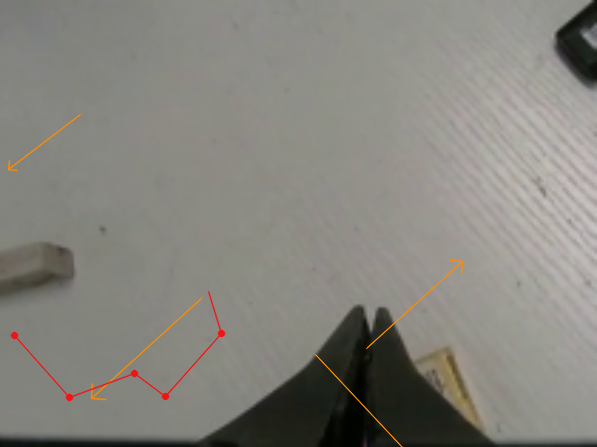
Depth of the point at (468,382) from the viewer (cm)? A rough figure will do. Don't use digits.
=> Twenty-four centimetres.
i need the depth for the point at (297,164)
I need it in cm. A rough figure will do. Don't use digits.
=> Twenty-eight centimetres.
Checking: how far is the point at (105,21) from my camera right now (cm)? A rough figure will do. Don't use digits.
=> Thirty-two centimetres.
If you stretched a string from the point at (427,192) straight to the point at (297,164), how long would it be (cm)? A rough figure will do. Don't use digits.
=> Five centimetres.
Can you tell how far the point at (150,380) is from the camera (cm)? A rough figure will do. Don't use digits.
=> Twenty-eight centimetres.
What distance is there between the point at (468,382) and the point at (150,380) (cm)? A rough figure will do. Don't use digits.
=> Twelve centimetres.
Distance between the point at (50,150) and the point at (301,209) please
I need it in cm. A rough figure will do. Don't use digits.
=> Twelve centimetres.
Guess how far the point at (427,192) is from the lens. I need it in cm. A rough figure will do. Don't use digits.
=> Twenty-six centimetres.
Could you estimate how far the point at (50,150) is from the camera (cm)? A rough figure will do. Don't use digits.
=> Thirty-two centimetres.
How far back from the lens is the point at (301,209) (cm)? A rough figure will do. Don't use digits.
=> Twenty-eight centimetres.
